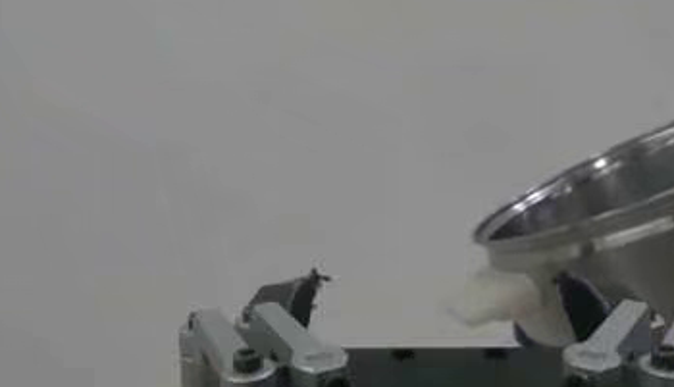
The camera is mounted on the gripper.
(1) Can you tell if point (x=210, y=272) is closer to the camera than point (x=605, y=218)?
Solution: Nope.
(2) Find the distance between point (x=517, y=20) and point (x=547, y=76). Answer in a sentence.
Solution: The distance of point (x=517, y=20) from point (x=547, y=76) is about 72 mm.
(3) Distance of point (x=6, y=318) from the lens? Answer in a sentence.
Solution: The camera is separated from point (x=6, y=318) by 694 mm.
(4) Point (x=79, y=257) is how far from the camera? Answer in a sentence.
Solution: In this image, the depth of point (x=79, y=257) is roughly 691 mm.
